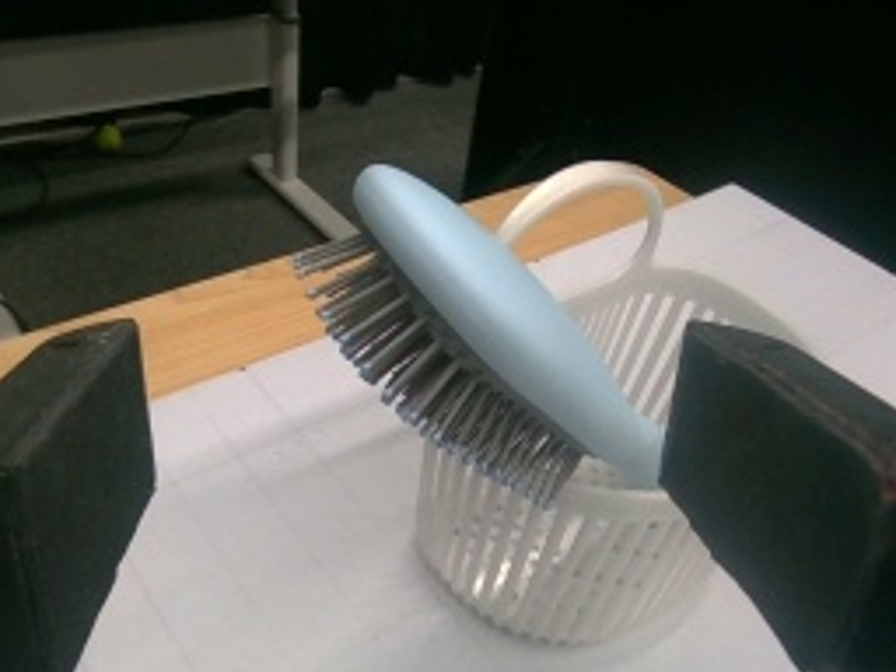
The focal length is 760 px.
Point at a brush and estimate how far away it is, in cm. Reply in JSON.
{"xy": [488, 316], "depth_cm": 15.1}
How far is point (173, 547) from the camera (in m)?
0.29
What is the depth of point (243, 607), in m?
0.28
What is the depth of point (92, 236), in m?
1.61
